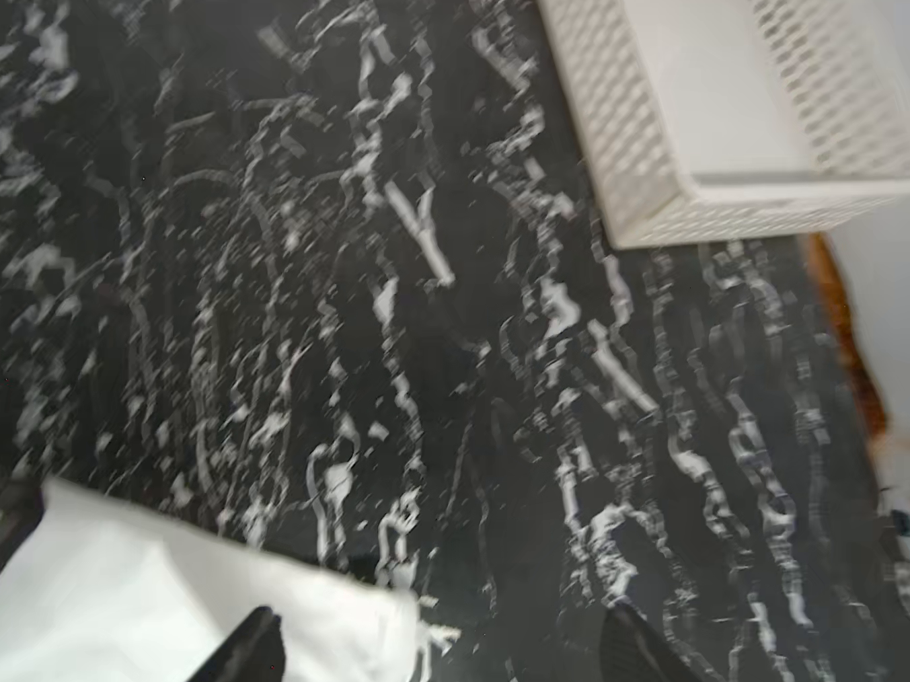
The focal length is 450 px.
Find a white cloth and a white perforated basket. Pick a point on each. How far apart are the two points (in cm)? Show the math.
White cloth: pixel (35, 681), depth ≈ 19.2 cm
White perforated basket: pixel (748, 124), depth ≈ 42.5 cm
Offset across the image ≈ 57.3 cm
Depth offset = 42.5 − 19.2 = 23.3 cm
Total distance = √(offset across the image² + depth offset²) = √(57.3² + 23.3²) = 61.9 cm
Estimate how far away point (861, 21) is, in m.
0.379
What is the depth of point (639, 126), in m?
0.308
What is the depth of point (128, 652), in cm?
20.1
